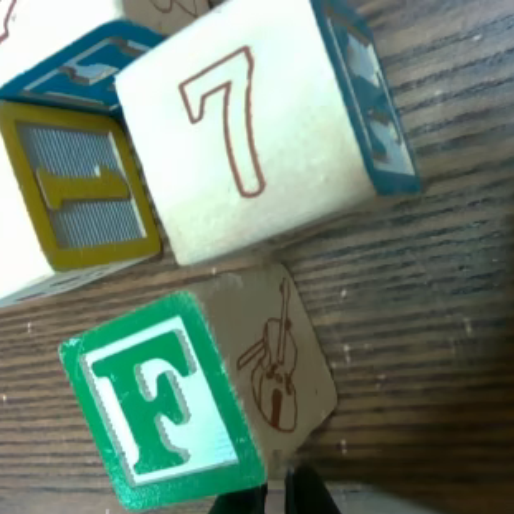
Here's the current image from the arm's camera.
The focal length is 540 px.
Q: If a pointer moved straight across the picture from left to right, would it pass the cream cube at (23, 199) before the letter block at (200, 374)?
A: yes
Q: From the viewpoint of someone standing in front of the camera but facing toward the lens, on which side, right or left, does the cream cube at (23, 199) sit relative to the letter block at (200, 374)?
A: right
